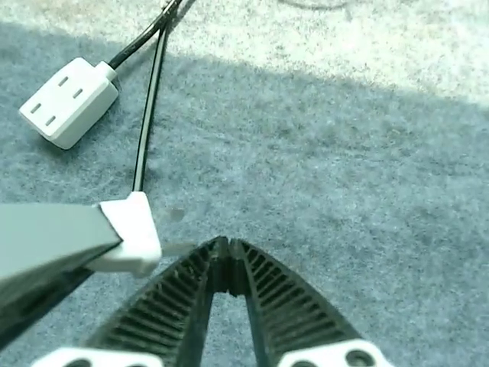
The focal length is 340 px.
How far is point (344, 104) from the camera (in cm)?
21.5
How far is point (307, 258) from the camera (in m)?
0.194
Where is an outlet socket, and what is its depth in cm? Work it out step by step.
Location: (69, 99)
Endpoints: (40, 133), (107, 65)
Size in pixels = sqrt((107 - 40)**2 + (133 - 65)**2) = 95 px
Physical size ~ 5.6 cm
Depth = focal length * physical size / size in pixels = 340 * 5.6 / 95 = 20.0 cm
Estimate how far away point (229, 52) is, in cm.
22.5
